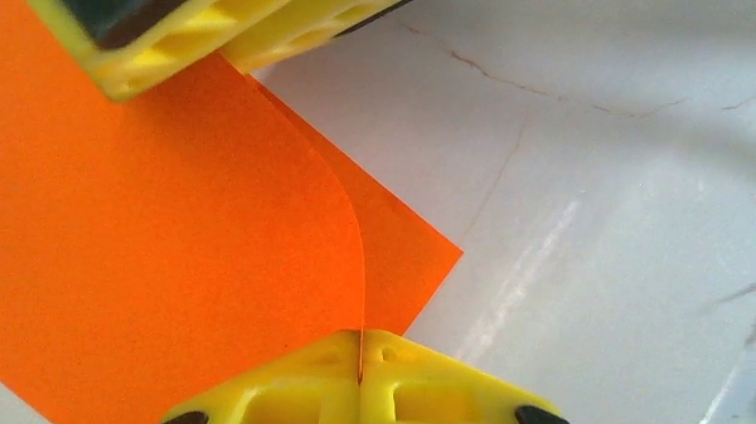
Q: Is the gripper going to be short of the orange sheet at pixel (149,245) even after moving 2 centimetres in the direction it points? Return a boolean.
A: True
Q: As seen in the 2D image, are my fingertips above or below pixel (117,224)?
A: Below
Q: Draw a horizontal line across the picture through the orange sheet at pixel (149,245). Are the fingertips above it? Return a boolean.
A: False
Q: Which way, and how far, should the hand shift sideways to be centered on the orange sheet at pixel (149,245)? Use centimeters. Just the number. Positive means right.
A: -5.5
